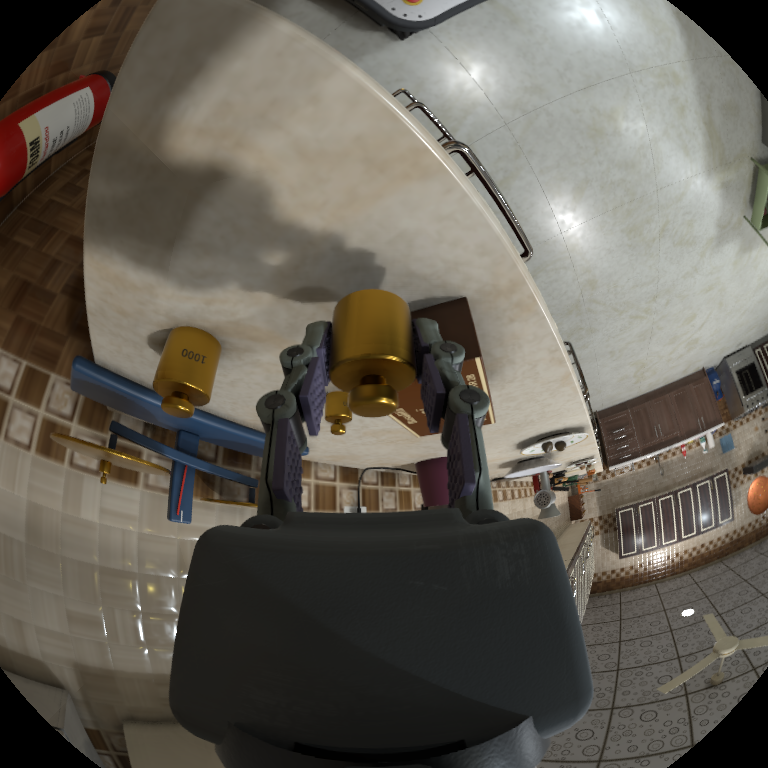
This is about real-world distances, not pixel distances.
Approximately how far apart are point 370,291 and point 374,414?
0.194 ft

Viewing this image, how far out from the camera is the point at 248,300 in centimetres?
17.9

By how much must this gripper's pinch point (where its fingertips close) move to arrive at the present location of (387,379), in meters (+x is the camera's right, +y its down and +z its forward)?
(0.007, 0.012, -0.002)

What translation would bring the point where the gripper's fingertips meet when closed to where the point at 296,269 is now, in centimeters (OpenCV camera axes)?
(-4.7, -5.6, 2.0)

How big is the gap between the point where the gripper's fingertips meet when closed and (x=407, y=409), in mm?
107

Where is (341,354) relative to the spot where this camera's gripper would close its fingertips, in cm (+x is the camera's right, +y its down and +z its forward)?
(-1.3, 0.1, -1.6)

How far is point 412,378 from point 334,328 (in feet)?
0.147

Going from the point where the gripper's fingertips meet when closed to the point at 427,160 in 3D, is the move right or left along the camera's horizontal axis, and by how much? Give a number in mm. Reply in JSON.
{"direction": "right", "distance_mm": 25}

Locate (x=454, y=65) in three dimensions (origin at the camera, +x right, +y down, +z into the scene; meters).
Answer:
(0.210, -0.950, 0.454)

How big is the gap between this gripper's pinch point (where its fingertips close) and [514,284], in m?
0.115

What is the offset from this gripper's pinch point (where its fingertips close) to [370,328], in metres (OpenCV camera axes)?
(0.000, -0.011, -0.015)

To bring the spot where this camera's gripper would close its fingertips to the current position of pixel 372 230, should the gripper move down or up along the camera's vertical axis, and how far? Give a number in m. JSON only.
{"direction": "up", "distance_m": 0.068}

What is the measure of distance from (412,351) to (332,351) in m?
0.037

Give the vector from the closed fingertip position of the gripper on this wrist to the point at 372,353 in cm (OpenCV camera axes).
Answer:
(0.1, 0.1, -2.1)

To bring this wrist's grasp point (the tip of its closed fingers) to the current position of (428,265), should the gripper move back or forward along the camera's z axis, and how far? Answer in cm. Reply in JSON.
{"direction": "forward", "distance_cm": 2.3}

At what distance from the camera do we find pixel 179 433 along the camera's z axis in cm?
37.4

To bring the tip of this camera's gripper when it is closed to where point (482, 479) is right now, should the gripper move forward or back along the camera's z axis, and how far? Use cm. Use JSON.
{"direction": "back", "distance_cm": 6.3}

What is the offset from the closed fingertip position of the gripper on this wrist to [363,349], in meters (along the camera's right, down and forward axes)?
(-0.003, -0.001, -0.020)

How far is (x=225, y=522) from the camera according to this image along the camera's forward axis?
47.4cm

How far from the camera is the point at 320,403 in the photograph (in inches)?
4.61
